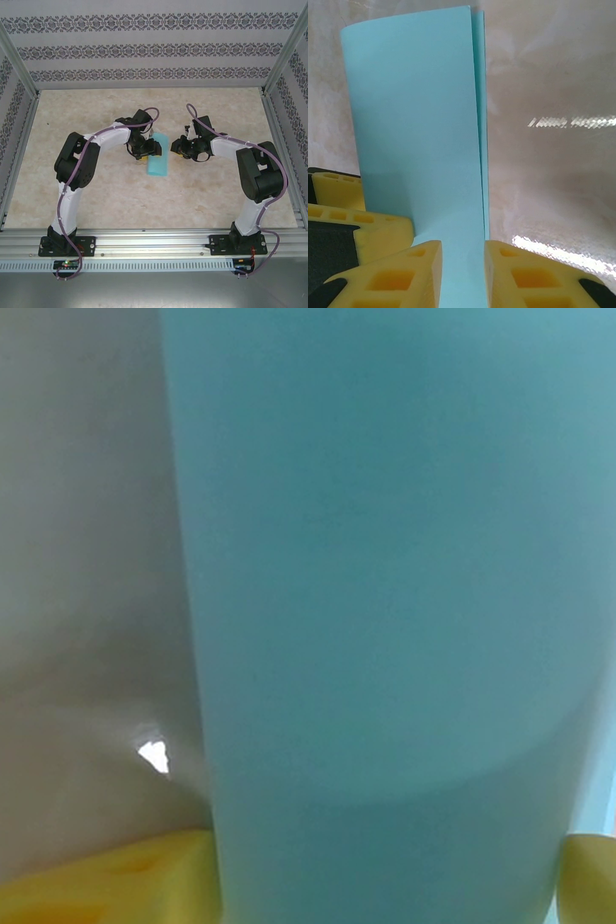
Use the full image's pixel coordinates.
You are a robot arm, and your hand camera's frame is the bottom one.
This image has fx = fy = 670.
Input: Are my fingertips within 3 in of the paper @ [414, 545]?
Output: Yes.
